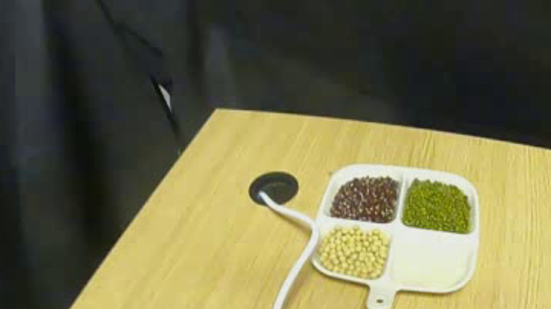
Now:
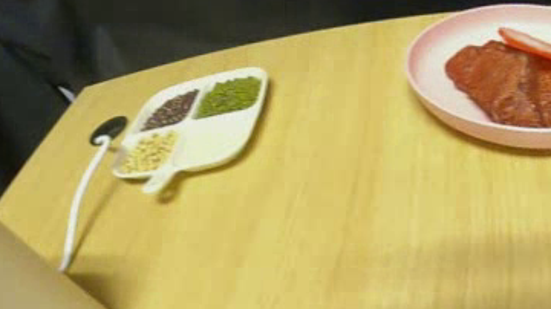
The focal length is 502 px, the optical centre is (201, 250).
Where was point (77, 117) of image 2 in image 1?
[217, 149]
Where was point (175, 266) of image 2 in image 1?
out of view
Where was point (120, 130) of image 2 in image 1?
[291, 197]
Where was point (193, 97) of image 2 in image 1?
[391, 189]
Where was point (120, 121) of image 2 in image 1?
[284, 180]
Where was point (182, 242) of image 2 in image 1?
out of view
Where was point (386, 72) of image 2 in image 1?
out of view
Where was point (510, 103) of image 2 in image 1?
out of view
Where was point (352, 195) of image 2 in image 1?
out of view
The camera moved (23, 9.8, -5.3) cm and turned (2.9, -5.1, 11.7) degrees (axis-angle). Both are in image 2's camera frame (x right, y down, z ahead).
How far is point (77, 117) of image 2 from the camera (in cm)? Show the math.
In image 1: (217, 149)
Lens distortion: too large to triangulate
Estimated depth ≈ 69.3 cm
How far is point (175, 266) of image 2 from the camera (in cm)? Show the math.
In image 1: out of view, so can't triangulate
Estimated depth ≈ 38.5 cm
